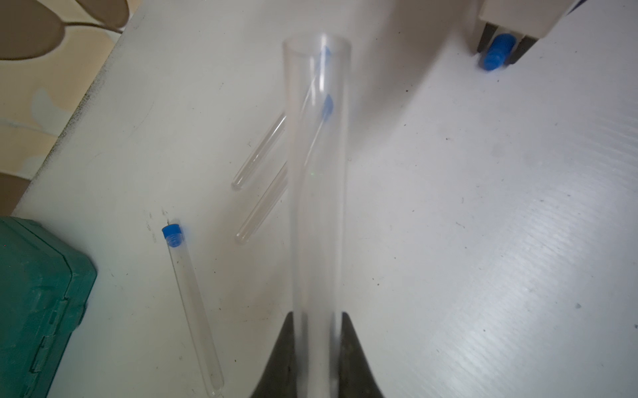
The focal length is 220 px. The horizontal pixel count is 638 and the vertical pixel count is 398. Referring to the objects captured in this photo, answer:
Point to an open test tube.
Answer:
(316, 173)

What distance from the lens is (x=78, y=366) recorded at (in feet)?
0.838

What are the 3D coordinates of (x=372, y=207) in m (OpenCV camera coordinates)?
(0.047, 0.007, 0.192)

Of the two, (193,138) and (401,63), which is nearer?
(401,63)

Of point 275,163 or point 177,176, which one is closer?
point 275,163

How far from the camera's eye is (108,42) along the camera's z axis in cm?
35.4

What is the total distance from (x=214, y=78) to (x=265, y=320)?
10.32 inches

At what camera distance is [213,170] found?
24.7 cm

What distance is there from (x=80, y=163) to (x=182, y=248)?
22.8cm

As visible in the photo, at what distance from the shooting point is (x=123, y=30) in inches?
14.11

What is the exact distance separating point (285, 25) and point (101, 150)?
29.6cm

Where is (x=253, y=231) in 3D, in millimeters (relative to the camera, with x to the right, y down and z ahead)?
(-64, 30, 220)

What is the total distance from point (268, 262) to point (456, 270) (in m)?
0.157

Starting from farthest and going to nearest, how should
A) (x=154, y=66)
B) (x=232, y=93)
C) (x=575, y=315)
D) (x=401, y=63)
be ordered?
1. (x=154, y=66)
2. (x=232, y=93)
3. (x=401, y=63)
4. (x=575, y=315)

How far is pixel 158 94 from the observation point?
29.4 cm

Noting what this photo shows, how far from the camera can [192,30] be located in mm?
298

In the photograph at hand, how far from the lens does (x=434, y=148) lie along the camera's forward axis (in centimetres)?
18.5

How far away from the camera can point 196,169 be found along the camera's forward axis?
25.4 centimetres
